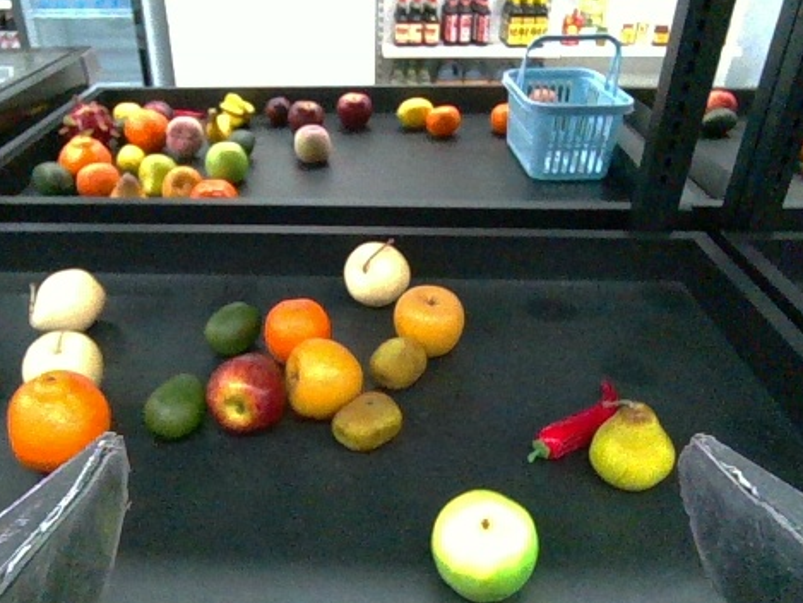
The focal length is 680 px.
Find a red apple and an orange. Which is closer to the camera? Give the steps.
Red apple: at (245, 391), depth ≈ 68.1 cm
Orange: at (297, 326), depth ≈ 78.1 cm
Depths: 68.1 < 78.1
Closer: red apple
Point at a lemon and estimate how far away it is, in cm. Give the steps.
Position in the image: (632, 451)
Edge pixels: (606, 423), (661, 478)
Size in pixels = √((661 − 606)² + (478 − 423)²) = 78 px
Physical size ≈ 6.8 cm
Depth = focal length × physical size ÷ size in pixels = 680 × 6.8 ÷ 78 = 59.3 cm
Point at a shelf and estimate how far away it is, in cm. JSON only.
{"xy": [754, 353], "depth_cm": 79.8}
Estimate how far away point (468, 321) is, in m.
0.897
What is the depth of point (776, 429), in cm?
71.6
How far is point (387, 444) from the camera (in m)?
0.698
